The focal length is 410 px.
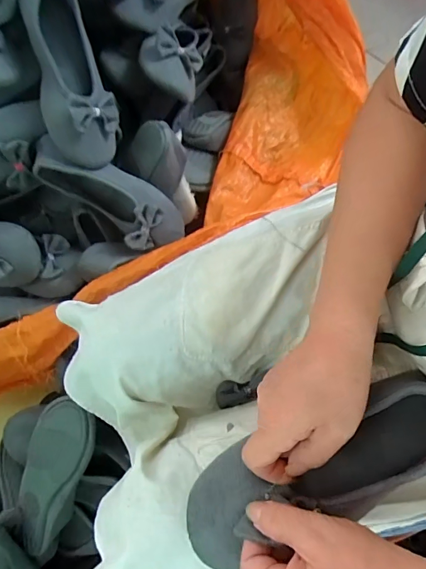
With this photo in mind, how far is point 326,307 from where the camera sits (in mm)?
302

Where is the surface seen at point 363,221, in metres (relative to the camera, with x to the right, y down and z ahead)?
(0.119, -0.048, 0.320)

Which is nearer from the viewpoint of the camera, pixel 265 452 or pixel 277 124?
pixel 265 452

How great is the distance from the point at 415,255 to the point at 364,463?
17.5 cm

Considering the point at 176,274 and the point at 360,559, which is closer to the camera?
the point at 360,559

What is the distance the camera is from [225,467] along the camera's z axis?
314mm

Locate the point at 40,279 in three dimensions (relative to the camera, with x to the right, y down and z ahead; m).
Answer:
(-0.277, -0.006, 0.683)

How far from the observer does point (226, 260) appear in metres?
0.409

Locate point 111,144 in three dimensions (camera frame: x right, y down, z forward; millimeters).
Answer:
(-145, -200, 625)

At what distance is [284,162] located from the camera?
2.473 feet

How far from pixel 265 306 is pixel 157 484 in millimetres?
186

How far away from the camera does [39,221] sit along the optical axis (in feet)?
2.481

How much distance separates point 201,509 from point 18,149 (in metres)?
0.553

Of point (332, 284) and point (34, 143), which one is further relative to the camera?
point (34, 143)

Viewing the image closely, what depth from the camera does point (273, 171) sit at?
0.737 m

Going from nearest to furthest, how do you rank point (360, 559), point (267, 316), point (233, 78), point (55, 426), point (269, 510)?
point (360, 559) → point (269, 510) → point (267, 316) → point (55, 426) → point (233, 78)

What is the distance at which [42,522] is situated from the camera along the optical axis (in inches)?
21.61

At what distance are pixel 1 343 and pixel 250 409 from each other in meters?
0.397

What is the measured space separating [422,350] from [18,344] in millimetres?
533

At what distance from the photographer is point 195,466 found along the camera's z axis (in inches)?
13.51

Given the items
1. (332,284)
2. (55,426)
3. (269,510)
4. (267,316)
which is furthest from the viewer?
(55,426)

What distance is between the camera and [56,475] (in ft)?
1.761

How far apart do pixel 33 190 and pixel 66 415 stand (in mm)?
398
